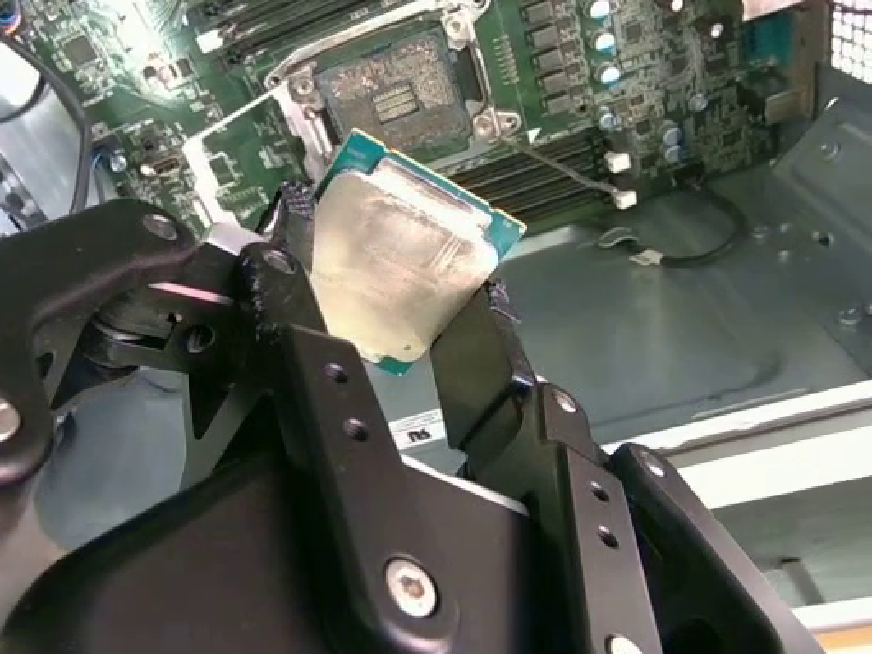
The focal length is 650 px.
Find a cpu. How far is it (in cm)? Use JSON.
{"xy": [399, 252], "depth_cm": 14.4}
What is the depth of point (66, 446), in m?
0.35
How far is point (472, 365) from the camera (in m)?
0.14
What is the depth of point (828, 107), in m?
0.25
